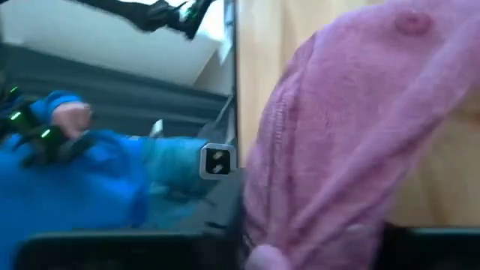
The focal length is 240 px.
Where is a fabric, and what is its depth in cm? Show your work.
Position in the image: (382, 71)
Endpoints: (278, 83), (415, 163)
Size in pixels = √((415 − 278)² + (163 − 83)²) = 159 px
Physical size ≈ 5.3 cm
Depth = focal length × physical size / size in pixels = 240 × 5.3 / 159 = 8.0 cm
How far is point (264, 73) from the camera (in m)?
0.318
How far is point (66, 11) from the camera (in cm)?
224.1
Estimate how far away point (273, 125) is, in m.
0.085
